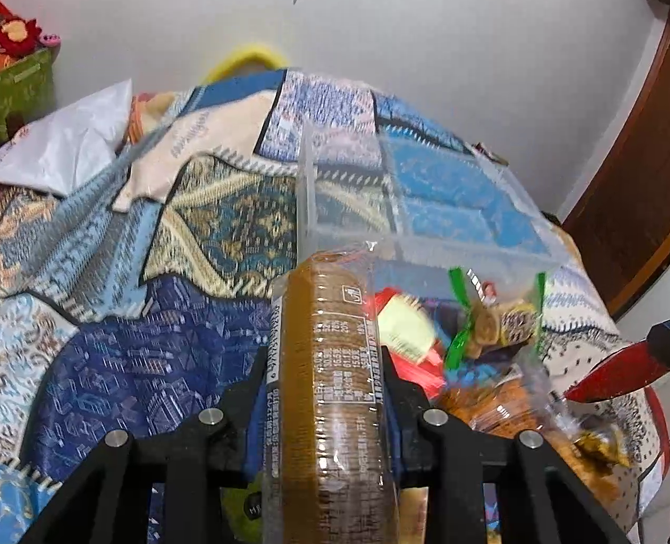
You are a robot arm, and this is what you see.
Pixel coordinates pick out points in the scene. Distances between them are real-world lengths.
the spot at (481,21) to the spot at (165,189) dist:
1470 mm
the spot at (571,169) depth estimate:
1614 mm
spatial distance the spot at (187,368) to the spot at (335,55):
1327 mm
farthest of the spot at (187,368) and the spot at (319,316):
the spot at (187,368)
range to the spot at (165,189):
291 mm
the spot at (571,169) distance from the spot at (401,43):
1392 mm
